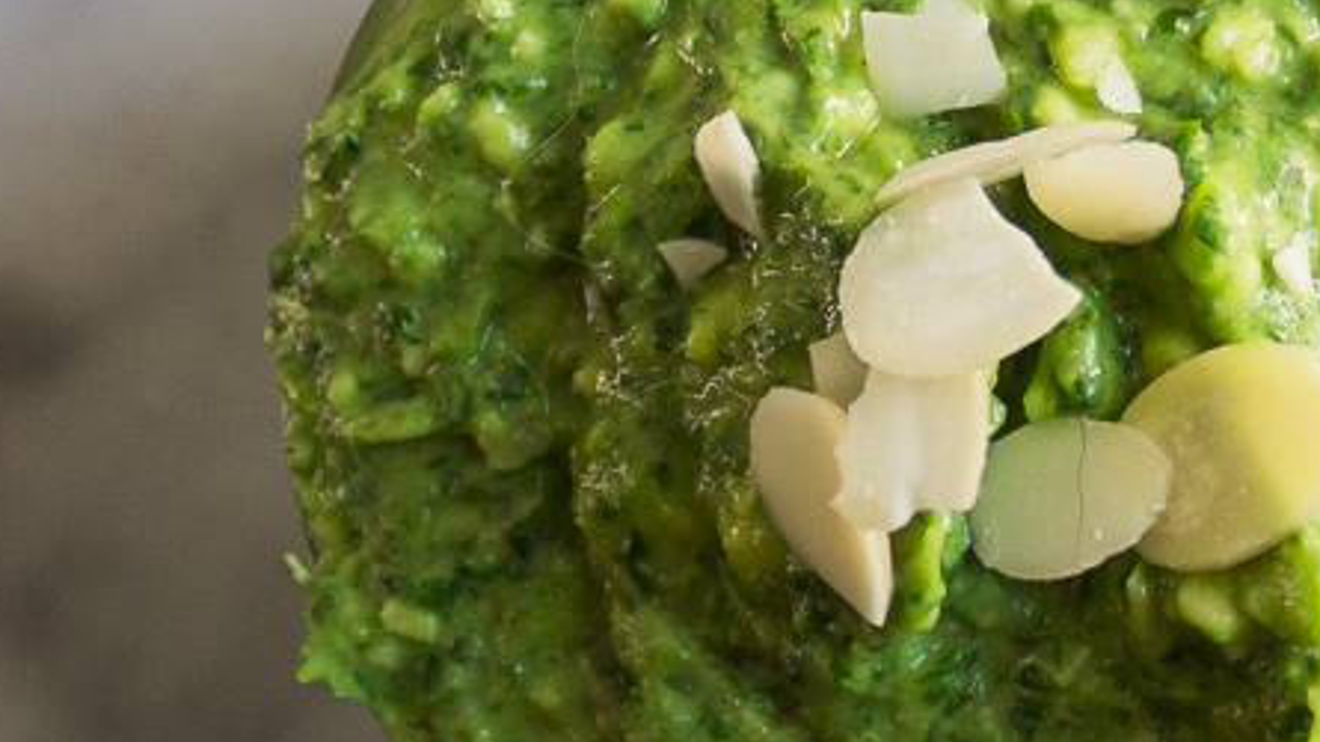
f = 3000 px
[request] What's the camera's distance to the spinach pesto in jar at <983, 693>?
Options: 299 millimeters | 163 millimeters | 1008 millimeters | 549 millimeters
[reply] 163 millimeters
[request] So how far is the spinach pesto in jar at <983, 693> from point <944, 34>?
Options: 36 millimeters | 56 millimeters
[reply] 36 millimeters
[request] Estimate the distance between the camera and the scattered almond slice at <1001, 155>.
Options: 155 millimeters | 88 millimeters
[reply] 155 millimeters
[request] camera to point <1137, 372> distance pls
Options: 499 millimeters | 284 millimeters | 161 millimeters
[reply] 161 millimeters
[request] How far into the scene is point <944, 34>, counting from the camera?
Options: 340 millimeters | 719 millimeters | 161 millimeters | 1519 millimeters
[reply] 161 millimeters
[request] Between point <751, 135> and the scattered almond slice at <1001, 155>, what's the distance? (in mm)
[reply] 15 millimeters
